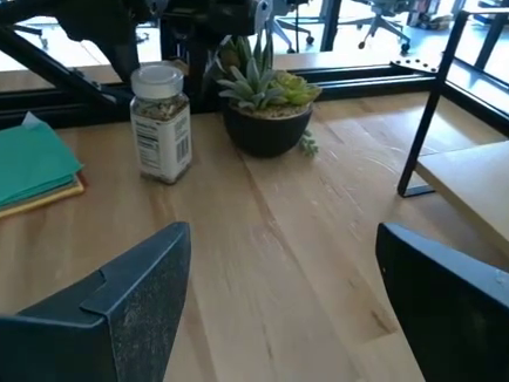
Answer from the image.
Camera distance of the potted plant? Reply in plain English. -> The camera is 381 millimetres from the potted plant.
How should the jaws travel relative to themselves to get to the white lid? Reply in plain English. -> Move 92 millimetres left, 16 millimetres up and 237 millimetres forward.
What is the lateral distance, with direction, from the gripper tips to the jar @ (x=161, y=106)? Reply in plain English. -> 90 millimetres left to line up with the jar @ (x=161, y=106).
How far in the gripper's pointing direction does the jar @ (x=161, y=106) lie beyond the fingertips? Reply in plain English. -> 242 millimetres from the fingertips.
